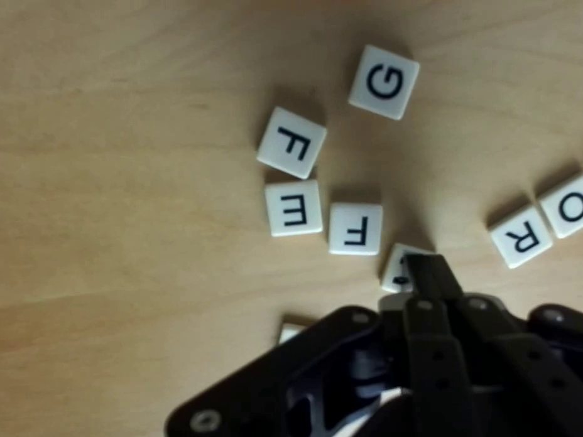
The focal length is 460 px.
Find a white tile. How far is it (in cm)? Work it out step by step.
Position in the image: (387, 74)
Edge pixels: (374, 112), (393, 53)
Apparent size = √((393 − 374)² + (112 − 53)²) = 62 px
True size ≈ 1.9 cm
Depth = focal length × true size ÷ apparent size = 460 × 1.9 ÷ 62 = 14.1 cm
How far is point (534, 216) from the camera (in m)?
0.166
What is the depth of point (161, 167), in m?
0.156
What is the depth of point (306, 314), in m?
0.179
